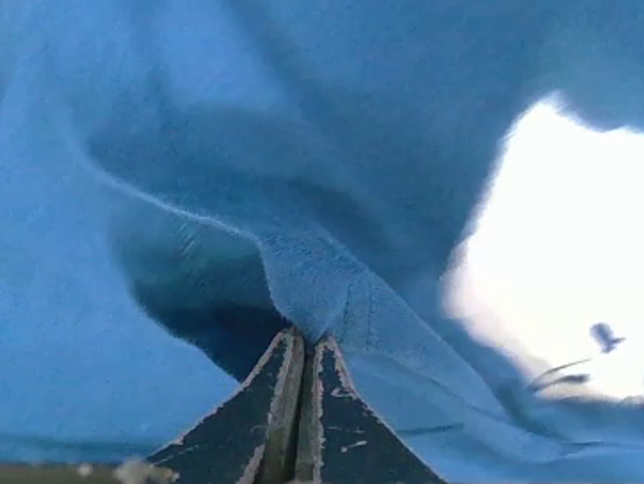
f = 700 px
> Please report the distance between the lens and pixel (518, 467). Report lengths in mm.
Around 240 millimetres.
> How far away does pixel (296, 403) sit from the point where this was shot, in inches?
Pixel (296, 403) sits about 4.1 inches away.
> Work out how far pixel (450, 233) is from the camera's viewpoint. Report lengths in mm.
I'd estimate 203 millimetres.
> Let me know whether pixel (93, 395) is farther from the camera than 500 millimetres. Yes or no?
No.
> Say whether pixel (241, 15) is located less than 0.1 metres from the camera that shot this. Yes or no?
No.
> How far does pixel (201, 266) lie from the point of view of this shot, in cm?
It's about 19.4 centimetres away.
